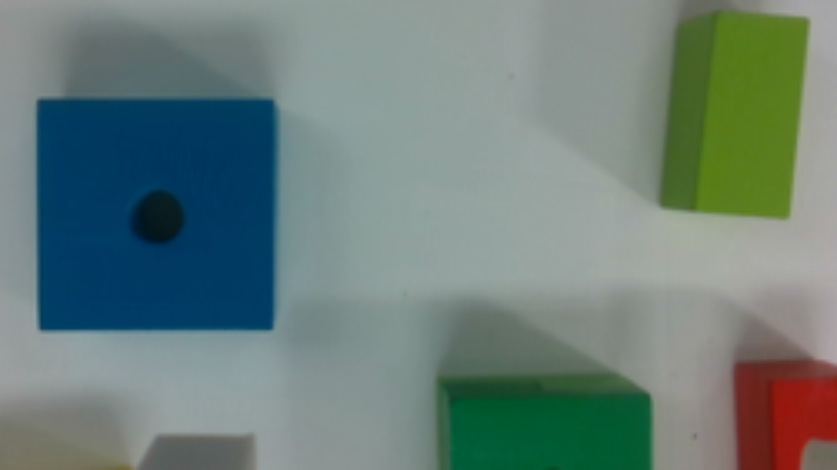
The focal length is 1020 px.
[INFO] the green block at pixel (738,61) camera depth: 30.1 cm
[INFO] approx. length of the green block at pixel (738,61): 5.7 cm
